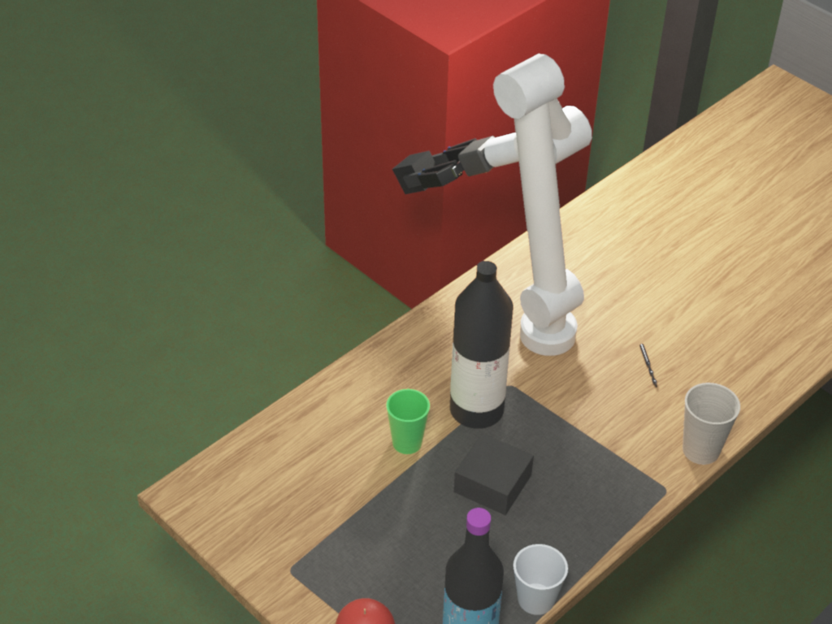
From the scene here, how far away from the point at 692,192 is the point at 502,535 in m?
0.881

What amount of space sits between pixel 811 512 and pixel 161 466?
4.642 feet

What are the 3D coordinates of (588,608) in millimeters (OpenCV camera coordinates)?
(351, 603, 2994)

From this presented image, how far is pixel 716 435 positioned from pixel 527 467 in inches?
11.41

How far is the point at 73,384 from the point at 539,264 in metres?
1.455

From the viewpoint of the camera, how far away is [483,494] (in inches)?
87.14

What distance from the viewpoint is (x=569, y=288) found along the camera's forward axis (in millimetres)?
2394

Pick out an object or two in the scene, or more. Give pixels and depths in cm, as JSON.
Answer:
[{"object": "bottle", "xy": [474, 576], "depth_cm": 188.9}]

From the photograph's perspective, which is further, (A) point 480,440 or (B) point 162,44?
(B) point 162,44

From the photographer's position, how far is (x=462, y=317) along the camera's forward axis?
2.183 metres

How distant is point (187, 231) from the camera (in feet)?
12.369

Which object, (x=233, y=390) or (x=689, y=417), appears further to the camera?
(x=233, y=390)

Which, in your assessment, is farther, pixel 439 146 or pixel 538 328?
pixel 439 146

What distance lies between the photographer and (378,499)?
223.7 cm

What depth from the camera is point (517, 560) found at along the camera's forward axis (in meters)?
2.074

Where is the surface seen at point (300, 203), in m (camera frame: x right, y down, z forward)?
(-0.303, -0.284, 3.855)

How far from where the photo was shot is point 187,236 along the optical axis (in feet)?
12.333

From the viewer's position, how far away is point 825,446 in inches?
130.16
